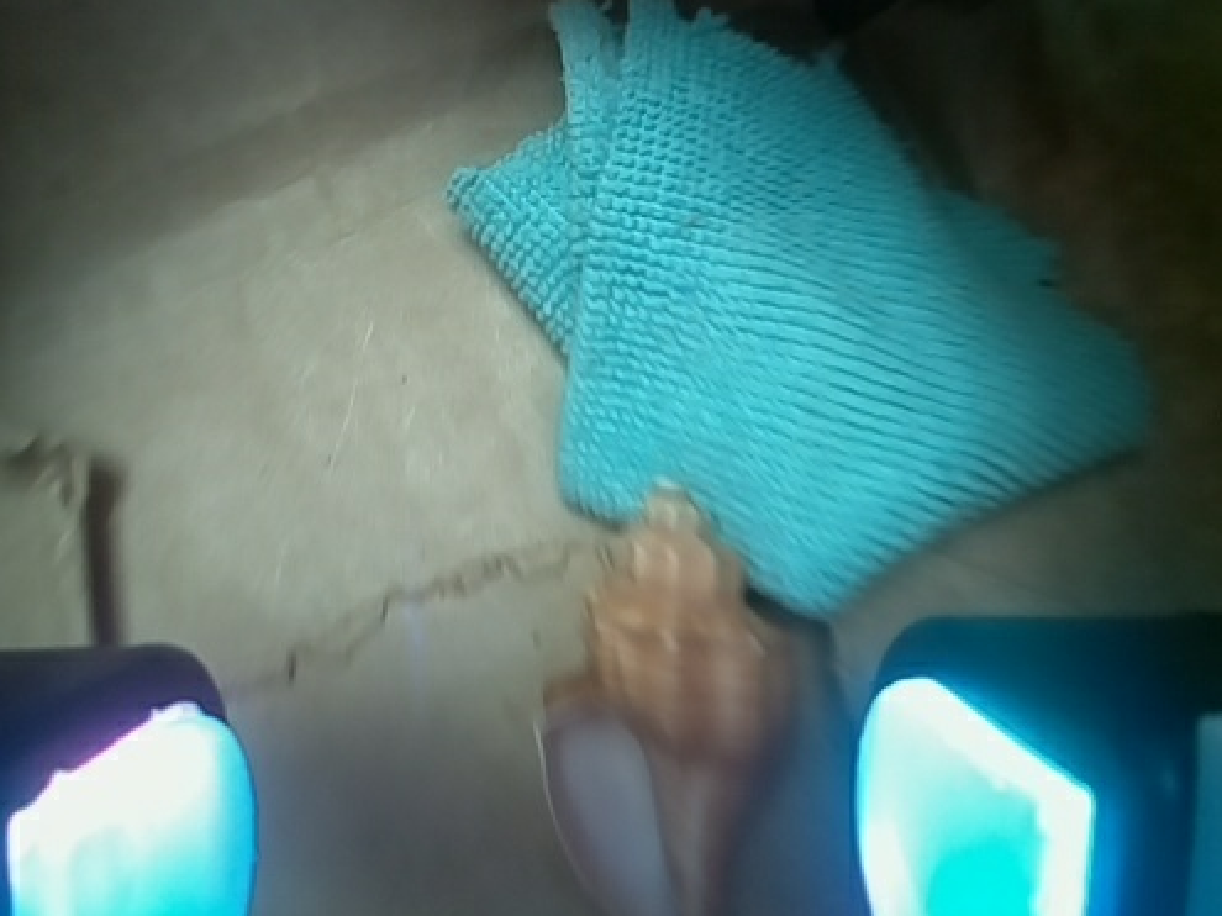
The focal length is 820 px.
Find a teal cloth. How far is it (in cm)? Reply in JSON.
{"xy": [801, 354], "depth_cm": 10.4}
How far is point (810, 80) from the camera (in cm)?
11.3
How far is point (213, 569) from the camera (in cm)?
12.4
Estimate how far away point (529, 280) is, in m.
0.12
